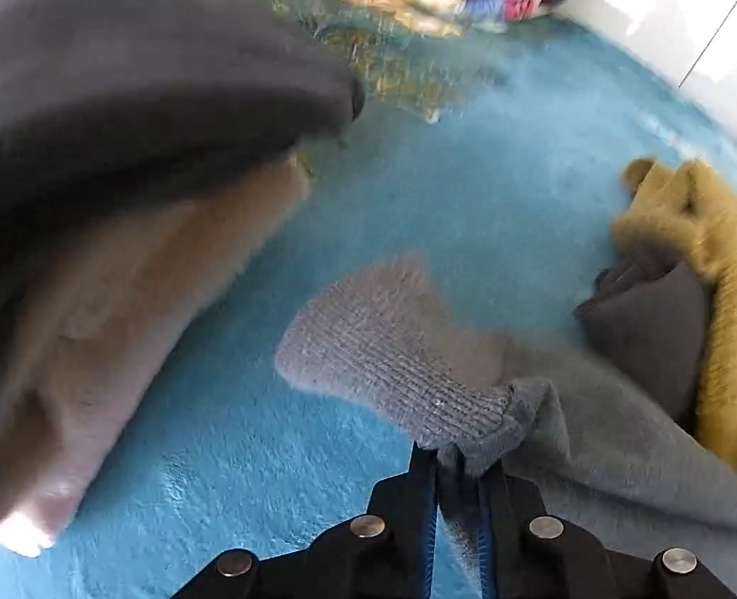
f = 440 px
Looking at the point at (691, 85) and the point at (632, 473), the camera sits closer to the point at (632, 473).
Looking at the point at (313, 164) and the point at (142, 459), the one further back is the point at (313, 164).
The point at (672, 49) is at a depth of 1.038 m.
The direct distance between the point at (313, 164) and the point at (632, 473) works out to 0.244 m.
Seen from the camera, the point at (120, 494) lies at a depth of 0.135 m.
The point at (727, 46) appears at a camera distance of 0.910 m.
